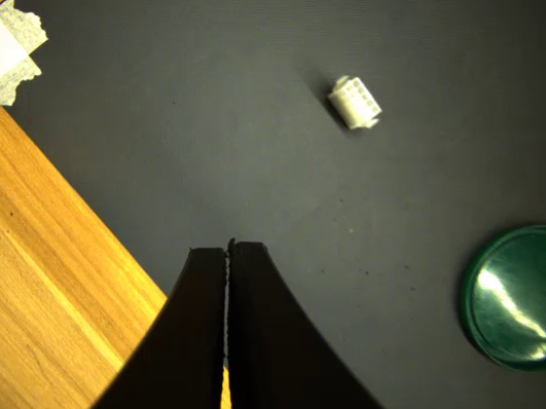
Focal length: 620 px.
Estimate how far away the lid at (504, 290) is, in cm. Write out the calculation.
Real size ≈ 7.5 cm
Edges: (504, 232), (504, 365)
Apparent size = 365 - 232 = 133 px
Depth = focal length × real size / apparent size = 620 × 7.5 / 133 = 35.0 cm
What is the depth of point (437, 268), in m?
0.340
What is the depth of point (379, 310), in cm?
33.7
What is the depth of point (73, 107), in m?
0.315
